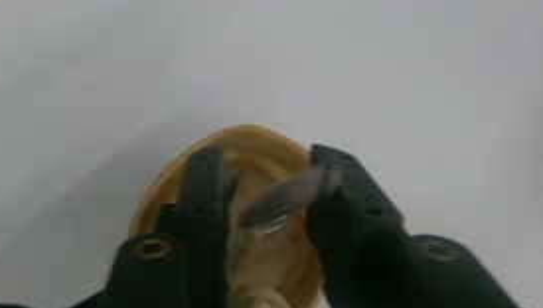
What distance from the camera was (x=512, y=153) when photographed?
0.894ft

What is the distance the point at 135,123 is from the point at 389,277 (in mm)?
172

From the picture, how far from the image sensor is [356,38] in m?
0.27

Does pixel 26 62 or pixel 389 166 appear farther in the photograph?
pixel 389 166

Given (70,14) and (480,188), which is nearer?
(70,14)

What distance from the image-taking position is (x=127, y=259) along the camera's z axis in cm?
6.7

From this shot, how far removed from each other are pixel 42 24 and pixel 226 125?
0.372 ft

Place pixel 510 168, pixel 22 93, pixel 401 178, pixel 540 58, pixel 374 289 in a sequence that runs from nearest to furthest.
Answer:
pixel 374 289, pixel 22 93, pixel 401 178, pixel 510 168, pixel 540 58

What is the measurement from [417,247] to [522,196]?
22.6 cm

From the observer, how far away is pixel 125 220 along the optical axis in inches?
7.99

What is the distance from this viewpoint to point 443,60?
0.28m

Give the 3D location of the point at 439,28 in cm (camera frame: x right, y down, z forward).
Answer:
(10.7, -8.1, 28.8)

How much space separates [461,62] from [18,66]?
0.857 feet

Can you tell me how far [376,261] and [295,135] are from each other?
0.537 feet

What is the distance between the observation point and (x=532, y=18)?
0.31 metres

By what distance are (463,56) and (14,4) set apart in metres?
0.27

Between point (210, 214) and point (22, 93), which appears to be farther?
point (22, 93)

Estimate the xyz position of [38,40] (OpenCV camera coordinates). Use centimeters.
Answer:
(-12.5, -6.1, 21.8)

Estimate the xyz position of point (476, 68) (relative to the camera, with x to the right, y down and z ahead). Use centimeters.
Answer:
(13.0, -5.5, 28.5)

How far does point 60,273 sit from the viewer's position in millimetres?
188

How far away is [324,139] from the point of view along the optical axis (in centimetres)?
24.4

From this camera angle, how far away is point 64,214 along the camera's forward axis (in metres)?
0.20

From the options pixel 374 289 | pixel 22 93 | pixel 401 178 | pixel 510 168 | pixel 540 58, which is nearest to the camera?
pixel 374 289
